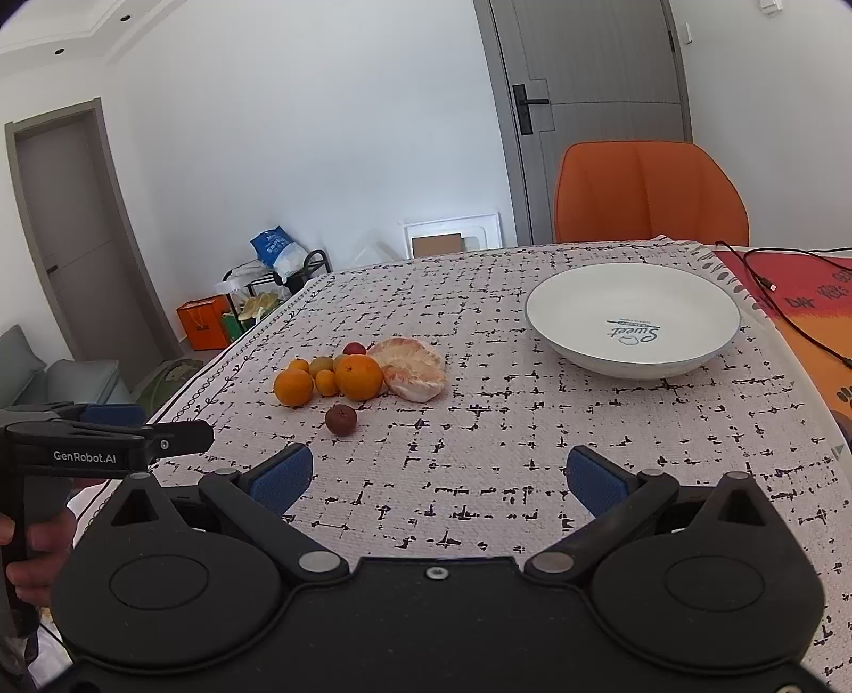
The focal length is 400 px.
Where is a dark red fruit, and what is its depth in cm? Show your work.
Position in the image: (341, 420)
Edge pixels: (329, 408), (353, 432)
Size in the image = sqrt((353 - 329)**2 + (432 - 408)**2) = 34 px
Physical size ~ 2.7 cm
Depth = focal length * physical size / size in the image = 400 * 2.7 / 34 = 31.8 cm
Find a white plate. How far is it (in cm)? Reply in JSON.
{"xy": [575, 299], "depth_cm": 39.7}
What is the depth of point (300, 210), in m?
1.954
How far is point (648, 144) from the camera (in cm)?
75.3
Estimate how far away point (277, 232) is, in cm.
198.1
